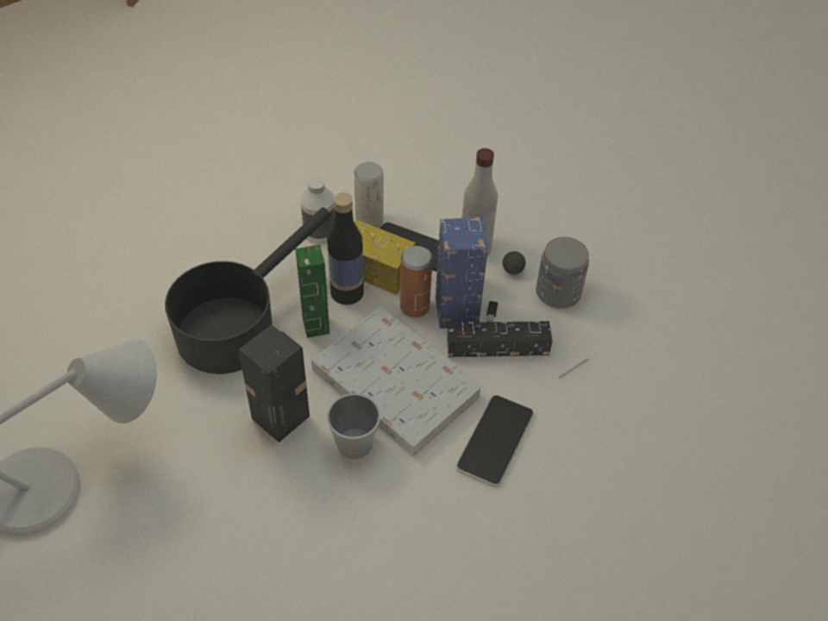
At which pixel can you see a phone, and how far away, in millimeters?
(495, 441), 1558 millimeters

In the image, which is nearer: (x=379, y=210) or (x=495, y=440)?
(x=495, y=440)

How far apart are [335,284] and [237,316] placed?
0.585ft

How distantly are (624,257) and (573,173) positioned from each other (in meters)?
0.23

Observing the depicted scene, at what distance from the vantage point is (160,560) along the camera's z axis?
142.8 centimetres

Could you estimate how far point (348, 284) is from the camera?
1.69 meters

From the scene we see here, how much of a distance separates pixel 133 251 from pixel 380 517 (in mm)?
703

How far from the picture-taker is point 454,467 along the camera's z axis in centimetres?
153.5

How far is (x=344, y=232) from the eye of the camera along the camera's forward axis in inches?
63.35

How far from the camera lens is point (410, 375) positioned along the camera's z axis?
63.26 inches

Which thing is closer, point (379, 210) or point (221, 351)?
point (221, 351)

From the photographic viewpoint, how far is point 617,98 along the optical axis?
2110 mm

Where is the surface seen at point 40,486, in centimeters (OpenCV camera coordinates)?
(-56.0, 26.3, 147.9)

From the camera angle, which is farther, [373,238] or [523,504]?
[373,238]

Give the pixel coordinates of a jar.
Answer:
(562, 272)

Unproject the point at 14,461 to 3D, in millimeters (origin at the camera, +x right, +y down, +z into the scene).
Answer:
(-608, 230, 1503)

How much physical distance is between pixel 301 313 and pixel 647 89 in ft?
3.10

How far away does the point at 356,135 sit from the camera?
201.6 cm

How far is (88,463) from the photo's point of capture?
5.003 ft
